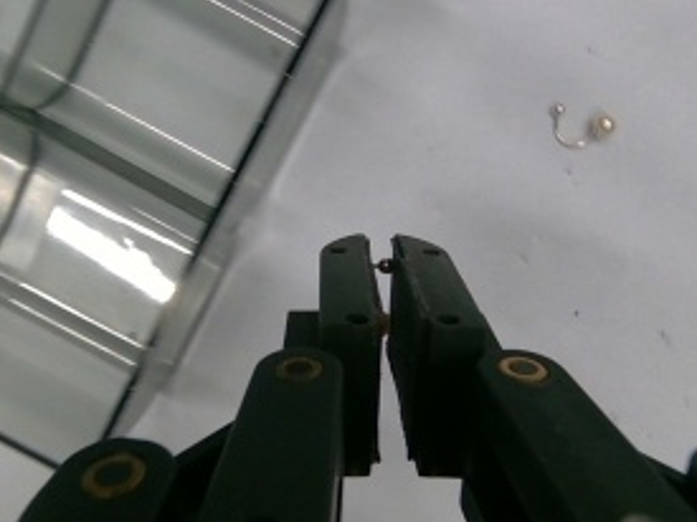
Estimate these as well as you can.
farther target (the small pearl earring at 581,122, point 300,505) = the small pearl earring at 581,122
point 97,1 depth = 0.146 m
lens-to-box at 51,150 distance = 0.151 m
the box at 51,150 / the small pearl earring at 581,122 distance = 0.146 m
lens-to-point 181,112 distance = 0.150 m
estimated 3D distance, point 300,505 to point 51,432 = 0.145 m
